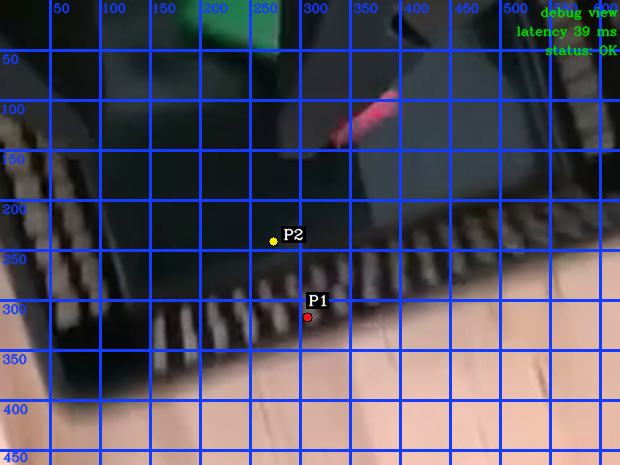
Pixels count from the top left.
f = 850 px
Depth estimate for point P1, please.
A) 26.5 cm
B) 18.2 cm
B
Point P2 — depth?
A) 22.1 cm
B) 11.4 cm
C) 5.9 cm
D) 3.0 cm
A
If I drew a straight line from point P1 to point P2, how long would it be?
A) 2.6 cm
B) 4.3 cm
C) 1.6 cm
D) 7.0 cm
B
